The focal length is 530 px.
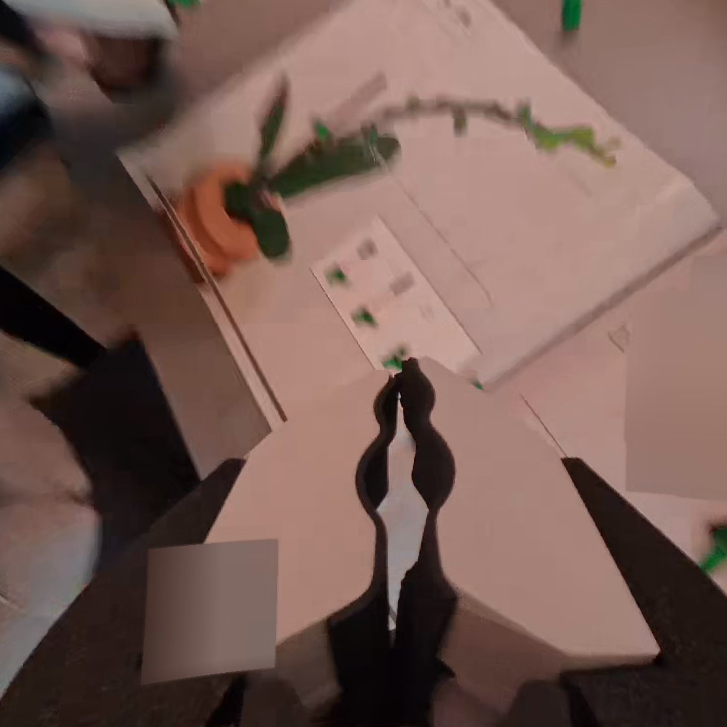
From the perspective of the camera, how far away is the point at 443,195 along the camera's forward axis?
217 millimetres

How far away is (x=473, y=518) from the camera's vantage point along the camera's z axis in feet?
0.259

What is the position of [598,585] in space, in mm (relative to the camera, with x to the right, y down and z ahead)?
(32, 30, 66)

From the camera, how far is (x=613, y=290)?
0.180m

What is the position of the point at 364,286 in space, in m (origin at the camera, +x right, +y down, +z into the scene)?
(0.002, -0.030, 0.217)

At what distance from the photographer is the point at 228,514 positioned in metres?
0.083

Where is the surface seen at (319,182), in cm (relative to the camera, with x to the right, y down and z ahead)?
(-1.7, -7.8, 24.2)

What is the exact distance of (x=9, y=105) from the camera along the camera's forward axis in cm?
33.3

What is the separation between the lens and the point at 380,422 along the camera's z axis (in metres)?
0.104

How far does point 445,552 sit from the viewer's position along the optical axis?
73mm

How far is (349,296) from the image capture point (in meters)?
0.219

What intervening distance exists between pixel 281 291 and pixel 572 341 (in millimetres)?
121

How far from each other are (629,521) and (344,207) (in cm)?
18.7

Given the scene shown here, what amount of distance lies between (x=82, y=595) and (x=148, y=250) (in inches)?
8.68

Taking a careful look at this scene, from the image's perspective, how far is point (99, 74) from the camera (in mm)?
249

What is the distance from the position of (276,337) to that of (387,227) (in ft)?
0.212
